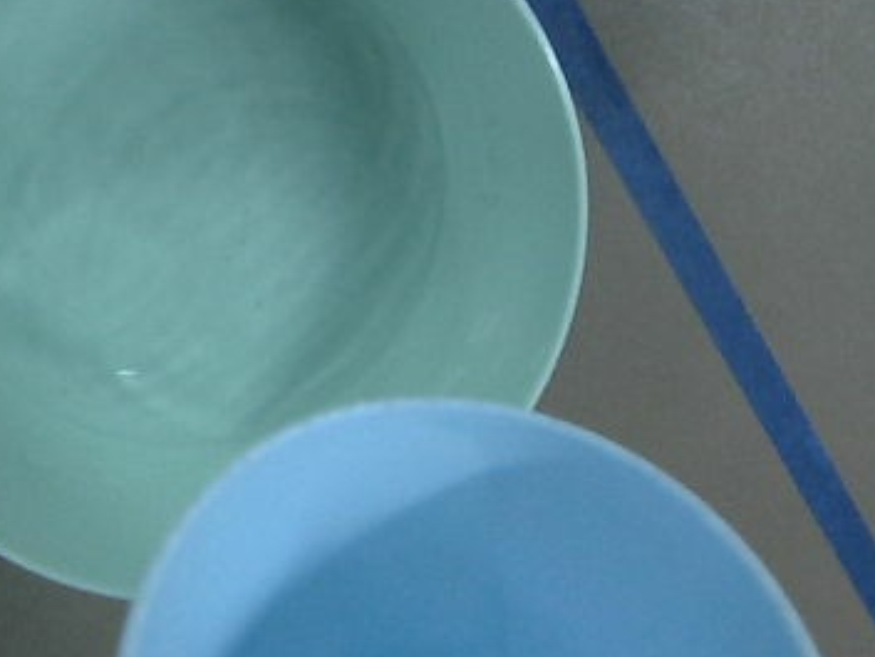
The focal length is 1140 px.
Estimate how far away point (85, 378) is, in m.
0.21
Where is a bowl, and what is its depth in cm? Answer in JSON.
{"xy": [202, 154], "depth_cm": 21.2}
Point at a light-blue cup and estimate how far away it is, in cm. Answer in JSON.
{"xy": [554, 578], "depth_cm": 15.2}
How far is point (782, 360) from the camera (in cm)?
25.3
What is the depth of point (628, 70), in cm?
23.3
